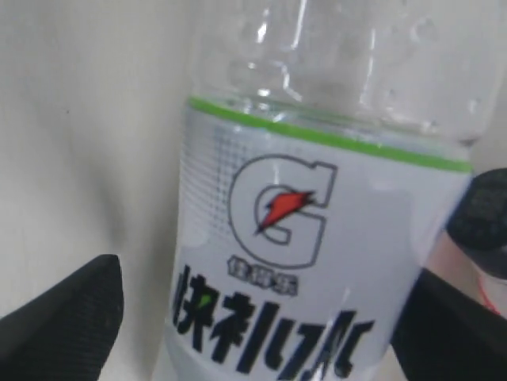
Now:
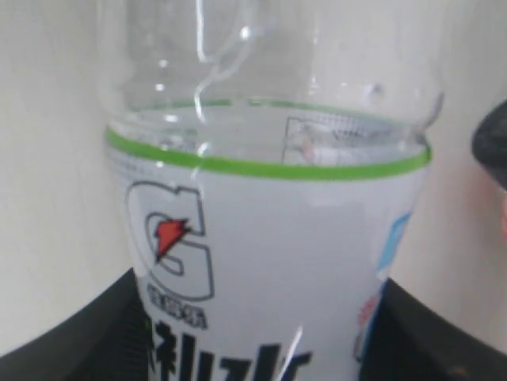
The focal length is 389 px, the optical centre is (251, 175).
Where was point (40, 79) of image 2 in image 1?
out of view
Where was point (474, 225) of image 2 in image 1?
hidden
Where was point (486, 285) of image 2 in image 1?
hidden
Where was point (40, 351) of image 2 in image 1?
on the gripper
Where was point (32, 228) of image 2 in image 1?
out of view
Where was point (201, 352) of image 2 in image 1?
moved
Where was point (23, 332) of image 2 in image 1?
out of view
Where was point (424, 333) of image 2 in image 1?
on the gripper
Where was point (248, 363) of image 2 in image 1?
moved
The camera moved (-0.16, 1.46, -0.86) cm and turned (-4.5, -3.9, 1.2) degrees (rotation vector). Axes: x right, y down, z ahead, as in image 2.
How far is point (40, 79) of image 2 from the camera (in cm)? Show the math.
Same point in image 1: out of view, so can't triangulate
Estimated depth ≈ 13.7 cm
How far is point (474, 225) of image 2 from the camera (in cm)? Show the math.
Same point in image 1: hidden, so can't triangulate
Estimated depth ≈ 18.4 cm
